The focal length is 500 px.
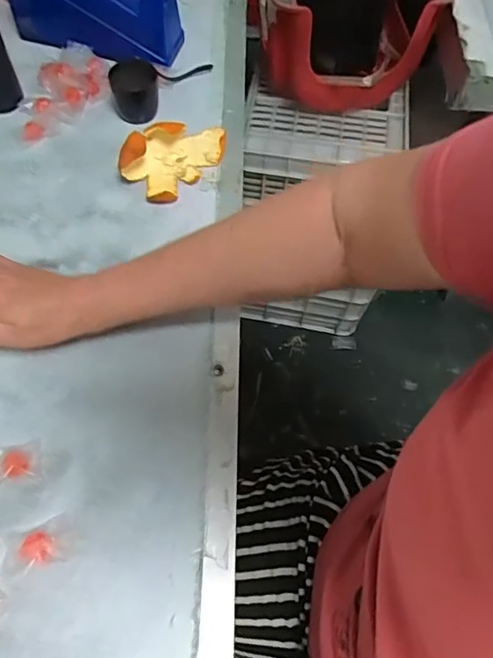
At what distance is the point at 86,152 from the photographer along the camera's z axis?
0.556m

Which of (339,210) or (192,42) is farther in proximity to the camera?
(192,42)

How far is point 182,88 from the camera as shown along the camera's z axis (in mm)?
624

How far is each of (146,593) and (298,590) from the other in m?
0.147

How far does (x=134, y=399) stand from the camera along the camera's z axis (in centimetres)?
43.4

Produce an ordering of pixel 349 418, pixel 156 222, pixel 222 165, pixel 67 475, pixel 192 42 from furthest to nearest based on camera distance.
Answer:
pixel 349 418
pixel 192 42
pixel 222 165
pixel 156 222
pixel 67 475

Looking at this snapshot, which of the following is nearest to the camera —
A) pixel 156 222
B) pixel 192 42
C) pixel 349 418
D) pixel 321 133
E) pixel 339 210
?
pixel 339 210

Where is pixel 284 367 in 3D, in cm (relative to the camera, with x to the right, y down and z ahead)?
(8.7, 8.7, 114.0)

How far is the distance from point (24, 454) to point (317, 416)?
2.501 feet

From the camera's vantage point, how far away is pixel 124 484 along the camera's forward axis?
0.402 m

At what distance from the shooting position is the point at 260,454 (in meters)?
1.022

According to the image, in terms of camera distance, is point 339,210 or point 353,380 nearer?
point 339,210

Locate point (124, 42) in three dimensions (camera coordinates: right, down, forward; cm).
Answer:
(-15.0, -35.1, 61.6)

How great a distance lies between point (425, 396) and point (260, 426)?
0.381 metres

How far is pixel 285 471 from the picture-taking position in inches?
20.47

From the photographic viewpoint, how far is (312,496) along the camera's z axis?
46.9 centimetres

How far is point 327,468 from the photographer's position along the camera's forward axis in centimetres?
49.6

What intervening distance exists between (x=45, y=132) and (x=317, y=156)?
1.307 ft

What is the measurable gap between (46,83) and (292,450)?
768 mm

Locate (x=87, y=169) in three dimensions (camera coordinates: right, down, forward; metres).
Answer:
(-0.172, -0.172, 0.543)

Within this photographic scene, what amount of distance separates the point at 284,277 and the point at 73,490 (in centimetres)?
23.5

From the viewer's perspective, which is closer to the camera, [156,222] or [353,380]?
[156,222]

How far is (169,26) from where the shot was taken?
2.029 feet
